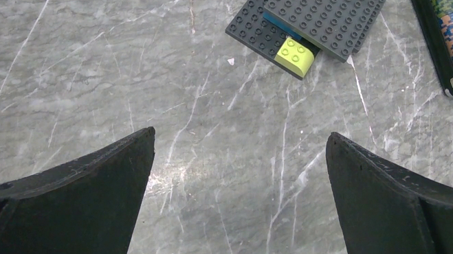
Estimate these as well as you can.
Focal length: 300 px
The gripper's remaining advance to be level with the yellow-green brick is 21 cm.
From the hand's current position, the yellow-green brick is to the right.
